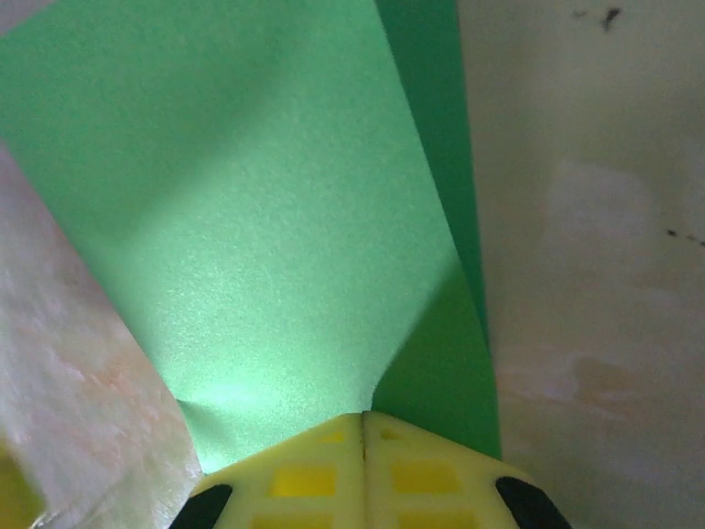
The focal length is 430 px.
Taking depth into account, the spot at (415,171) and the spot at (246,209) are 40 mm apart.
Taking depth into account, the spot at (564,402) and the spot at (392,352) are 30 mm apart.
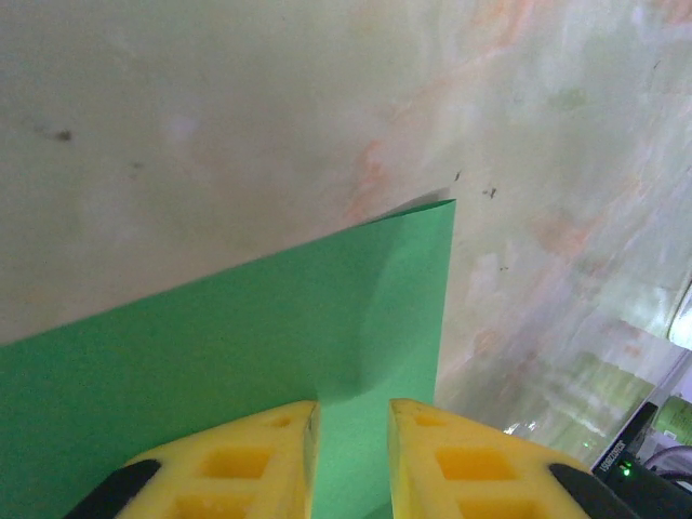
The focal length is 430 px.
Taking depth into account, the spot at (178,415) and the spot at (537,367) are 155 mm apart.
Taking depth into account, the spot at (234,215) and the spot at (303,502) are 54 mm apart.
